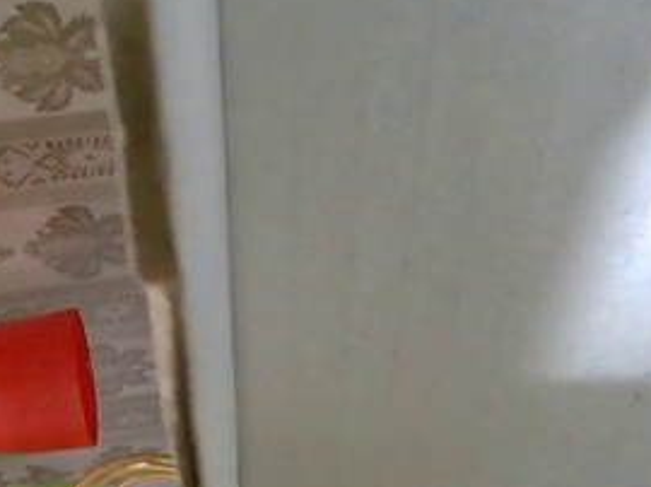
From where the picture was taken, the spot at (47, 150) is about 20.9 inches away.
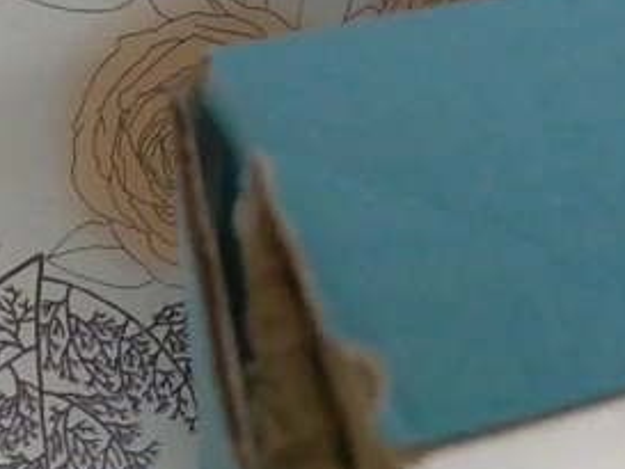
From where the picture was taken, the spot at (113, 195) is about 5.0 inches away.
